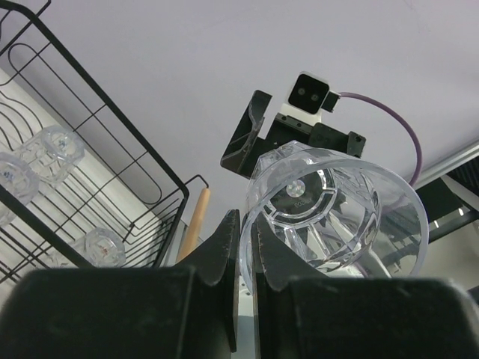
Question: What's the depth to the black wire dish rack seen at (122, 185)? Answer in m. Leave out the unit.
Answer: 0.672

